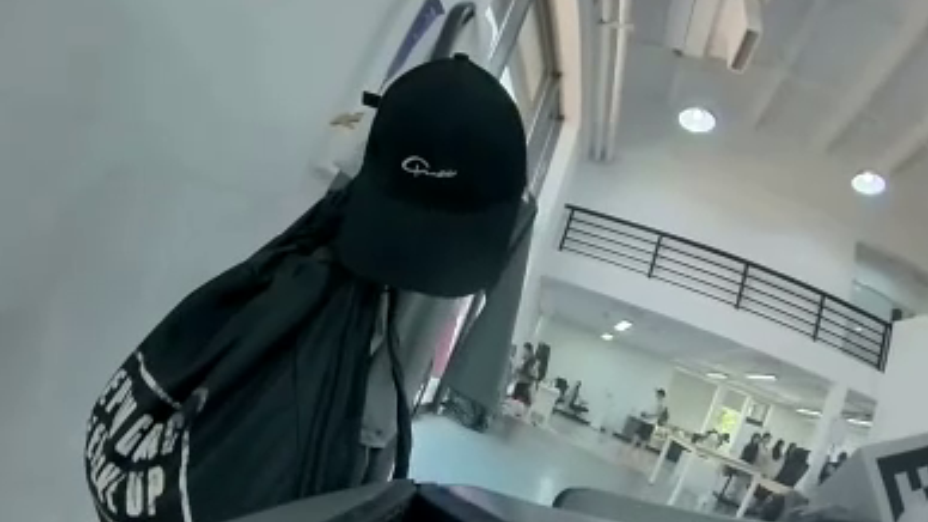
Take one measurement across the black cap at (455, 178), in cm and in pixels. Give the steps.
True size ≈ 15.2 cm
Edges: (365, 156), (521, 194)
Apparent size = √((521 − 365)² + (194 − 156)²) = 161 px
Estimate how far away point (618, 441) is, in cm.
633.0
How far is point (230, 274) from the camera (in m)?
0.327
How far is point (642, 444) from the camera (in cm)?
613.1
